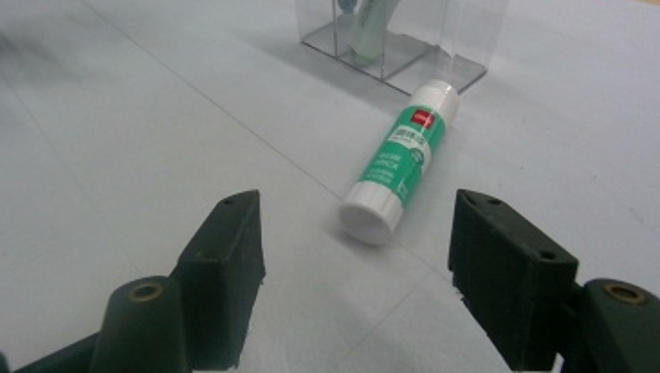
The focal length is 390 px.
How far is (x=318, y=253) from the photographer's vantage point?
0.566 ft

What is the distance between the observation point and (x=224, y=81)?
0.267m

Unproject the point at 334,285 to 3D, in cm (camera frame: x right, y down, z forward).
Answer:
(0.2, 4.1, 16.1)

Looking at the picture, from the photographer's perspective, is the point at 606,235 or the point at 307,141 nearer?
the point at 606,235

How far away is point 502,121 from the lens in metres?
0.224

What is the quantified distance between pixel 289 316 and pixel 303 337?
0.035 ft

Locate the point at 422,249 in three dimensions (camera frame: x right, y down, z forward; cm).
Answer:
(4.0, 2.8, 17.1)

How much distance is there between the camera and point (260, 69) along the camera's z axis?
27.5cm

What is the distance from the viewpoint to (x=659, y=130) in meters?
0.213

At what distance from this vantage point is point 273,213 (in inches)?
7.43

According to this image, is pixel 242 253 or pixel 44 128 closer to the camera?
pixel 242 253

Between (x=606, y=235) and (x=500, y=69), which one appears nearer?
(x=606, y=235)

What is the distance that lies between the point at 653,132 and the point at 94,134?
0.318 m

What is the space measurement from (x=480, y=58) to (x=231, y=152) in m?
0.157

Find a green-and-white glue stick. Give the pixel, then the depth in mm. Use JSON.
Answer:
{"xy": [399, 163], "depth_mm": 172}

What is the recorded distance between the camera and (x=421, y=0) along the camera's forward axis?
0.200m

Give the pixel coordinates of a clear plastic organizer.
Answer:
(473, 27)

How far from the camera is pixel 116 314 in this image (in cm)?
5.9

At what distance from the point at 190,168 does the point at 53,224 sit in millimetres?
72
